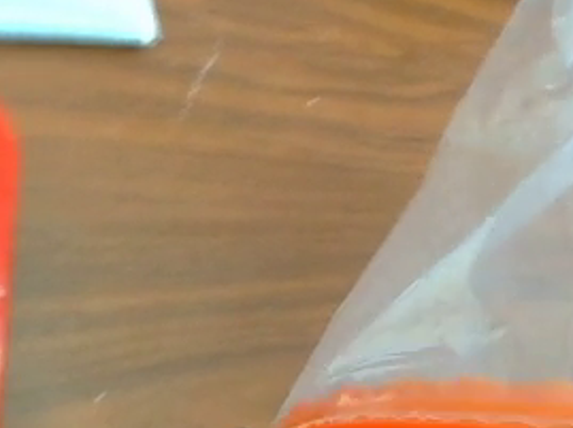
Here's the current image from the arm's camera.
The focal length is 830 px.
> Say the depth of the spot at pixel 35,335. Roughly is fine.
29 cm
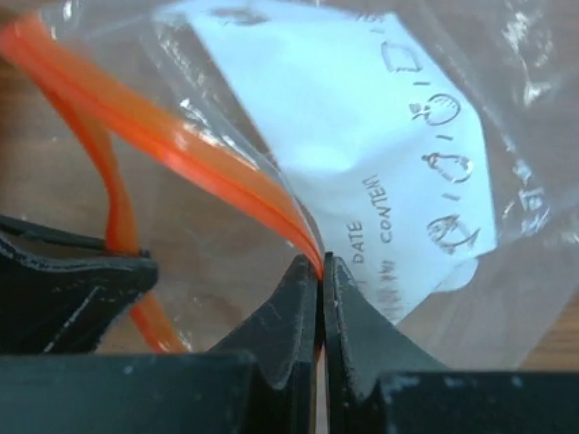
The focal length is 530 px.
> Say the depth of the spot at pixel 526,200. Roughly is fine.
30 cm
